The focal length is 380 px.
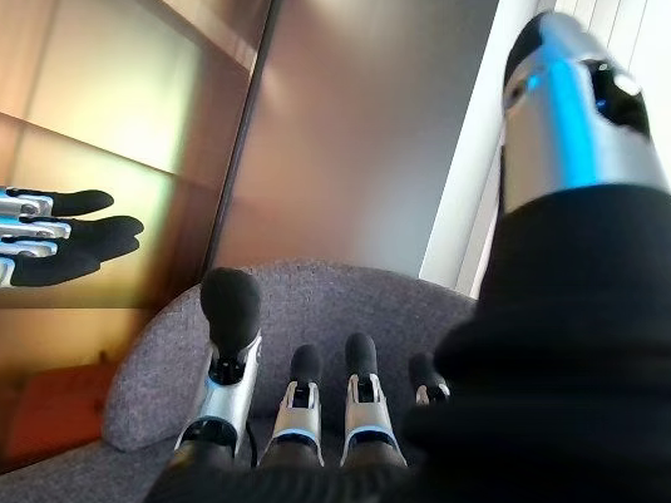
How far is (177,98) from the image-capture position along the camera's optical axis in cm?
118.3

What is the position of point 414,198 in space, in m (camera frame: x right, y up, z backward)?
(0.228, 0.150, -1.103)

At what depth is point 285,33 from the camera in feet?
4.45

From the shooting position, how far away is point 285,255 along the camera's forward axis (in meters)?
1.27

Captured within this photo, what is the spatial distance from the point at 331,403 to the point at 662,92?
5.377 feet

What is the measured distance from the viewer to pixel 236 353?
9.4 cm

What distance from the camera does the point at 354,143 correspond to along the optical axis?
47.28 inches

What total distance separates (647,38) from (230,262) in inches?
69.87

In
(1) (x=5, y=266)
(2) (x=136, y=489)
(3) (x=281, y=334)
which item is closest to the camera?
(1) (x=5, y=266)

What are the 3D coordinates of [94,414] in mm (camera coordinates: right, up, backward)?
(-701, -477, -1114)

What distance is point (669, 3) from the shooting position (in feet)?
4.75

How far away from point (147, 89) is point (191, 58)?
189mm

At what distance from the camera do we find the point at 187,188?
1.27m

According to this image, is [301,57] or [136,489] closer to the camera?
[136,489]

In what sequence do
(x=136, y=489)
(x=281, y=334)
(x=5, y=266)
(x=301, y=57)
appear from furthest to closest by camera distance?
1. (x=301, y=57)
2. (x=281, y=334)
3. (x=136, y=489)
4. (x=5, y=266)

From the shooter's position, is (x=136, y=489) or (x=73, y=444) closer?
(x=136, y=489)

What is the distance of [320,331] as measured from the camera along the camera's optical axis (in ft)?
2.84

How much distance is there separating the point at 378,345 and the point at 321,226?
0.49 m

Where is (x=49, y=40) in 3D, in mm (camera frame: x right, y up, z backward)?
(-654, 483, -895)

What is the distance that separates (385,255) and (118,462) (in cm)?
79.7

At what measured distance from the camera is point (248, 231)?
1341 mm

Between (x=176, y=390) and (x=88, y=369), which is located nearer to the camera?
(x=176, y=390)

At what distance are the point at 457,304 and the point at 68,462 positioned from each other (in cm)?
74.2
